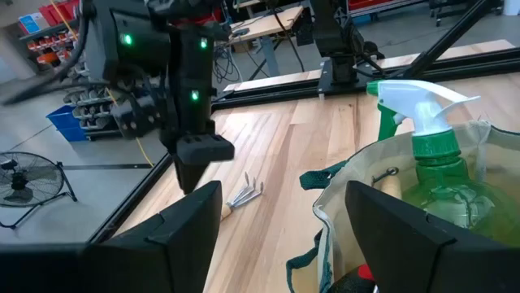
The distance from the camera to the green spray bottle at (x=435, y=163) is 19.3 centimeters.
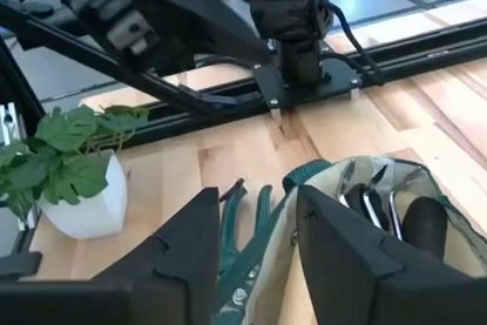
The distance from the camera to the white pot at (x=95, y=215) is 37.0 centimeters.
